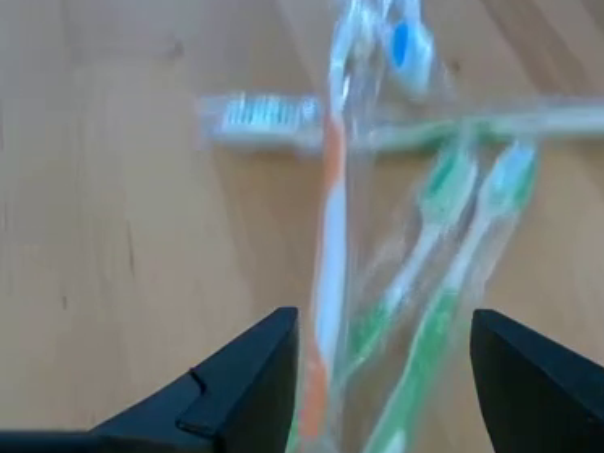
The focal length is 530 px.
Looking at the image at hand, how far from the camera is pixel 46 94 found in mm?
219

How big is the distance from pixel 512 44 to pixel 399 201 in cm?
10.0

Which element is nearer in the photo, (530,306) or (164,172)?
(530,306)

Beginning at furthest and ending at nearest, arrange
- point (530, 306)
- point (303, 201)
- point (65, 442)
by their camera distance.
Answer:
point (303, 201) → point (530, 306) → point (65, 442)

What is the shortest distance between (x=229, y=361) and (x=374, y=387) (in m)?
0.097

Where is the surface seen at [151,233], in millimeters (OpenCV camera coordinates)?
(-53, 3, 190)

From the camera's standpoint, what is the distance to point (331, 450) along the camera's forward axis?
0.496 feet

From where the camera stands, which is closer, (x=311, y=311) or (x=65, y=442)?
(x=65, y=442)

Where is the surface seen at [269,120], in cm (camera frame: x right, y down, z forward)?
(-1.2, -4.1, 20.3)

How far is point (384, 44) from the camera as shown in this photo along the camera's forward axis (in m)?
0.221

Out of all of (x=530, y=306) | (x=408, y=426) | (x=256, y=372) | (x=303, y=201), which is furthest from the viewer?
(x=303, y=201)

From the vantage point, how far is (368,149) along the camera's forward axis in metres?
0.205

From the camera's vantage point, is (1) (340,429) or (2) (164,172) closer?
(1) (340,429)

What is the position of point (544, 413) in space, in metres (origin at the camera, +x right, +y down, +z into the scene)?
(0.035, 0.027, 0.073)

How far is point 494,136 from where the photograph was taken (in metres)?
0.205

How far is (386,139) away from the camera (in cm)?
20.3

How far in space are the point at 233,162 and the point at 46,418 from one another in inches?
4.19

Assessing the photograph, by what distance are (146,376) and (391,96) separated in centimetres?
14.2

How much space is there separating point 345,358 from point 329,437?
0.023m

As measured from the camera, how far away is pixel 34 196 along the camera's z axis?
19.8 centimetres

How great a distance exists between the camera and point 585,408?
0.063 metres

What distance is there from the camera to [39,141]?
8.23 inches

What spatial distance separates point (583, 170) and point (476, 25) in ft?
0.277
